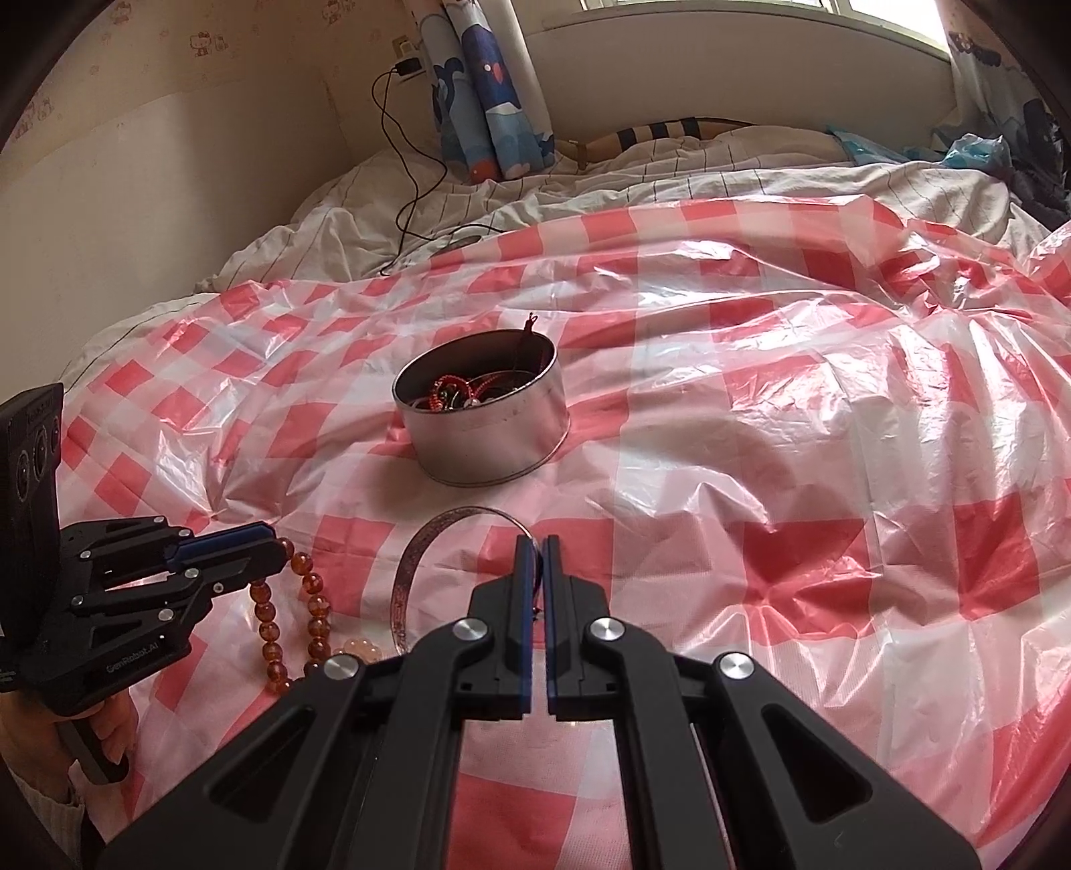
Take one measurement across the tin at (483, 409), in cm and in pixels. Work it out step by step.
Actual size ≈ 8.8 cm
Edges: (408, 434), (562, 383)
Size in pixels = √((562 − 408)² + (434 − 383)²) = 162 px
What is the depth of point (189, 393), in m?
0.337
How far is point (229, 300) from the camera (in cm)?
45.0
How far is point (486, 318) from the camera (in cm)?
33.4
